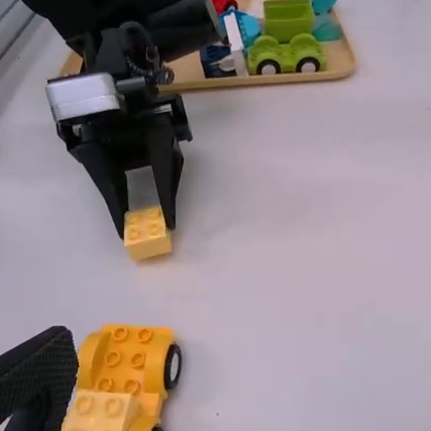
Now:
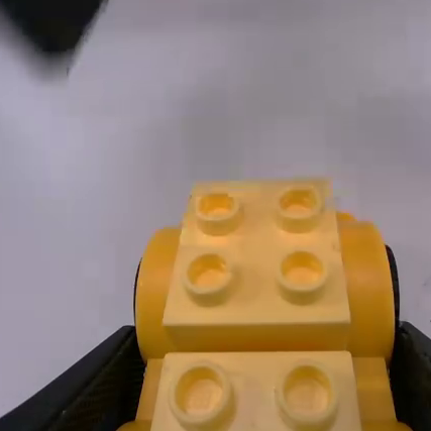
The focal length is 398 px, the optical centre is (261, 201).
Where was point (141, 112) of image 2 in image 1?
[90, 247]
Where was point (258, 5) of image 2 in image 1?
hidden
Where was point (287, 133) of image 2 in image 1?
[164, 270]
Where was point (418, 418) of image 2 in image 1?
on the gripper
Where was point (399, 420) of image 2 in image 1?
on the gripper
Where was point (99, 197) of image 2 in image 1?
[60, 305]
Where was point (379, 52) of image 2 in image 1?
[233, 211]
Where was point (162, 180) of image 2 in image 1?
[93, 296]
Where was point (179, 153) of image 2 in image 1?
[105, 279]
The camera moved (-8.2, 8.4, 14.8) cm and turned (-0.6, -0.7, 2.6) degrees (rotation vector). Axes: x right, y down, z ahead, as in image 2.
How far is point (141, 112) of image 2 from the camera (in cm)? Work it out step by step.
Match in image 1: (90, 247)
Lens distortion: small
With the camera's turn undone = (90, 247) rotated by (0.6, 0.7, -2.6) degrees = (98, 250)
Parallax in y = 250 − 112 = 138 px
Pixels from centre = 250 − 201 = 49 px
Depth = (focal length × move down − pixels from centre × move ahead) / parallax = (398 × 8.4 − 49 × 14.8) / 138 = (3343.2 − 725.2) / 138 = 2618 / 138 = 19.0 cm
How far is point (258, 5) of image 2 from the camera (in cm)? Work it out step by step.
Match in image 1: hidden, so can't triangulate
Depth by eye ≈ 25.8 cm
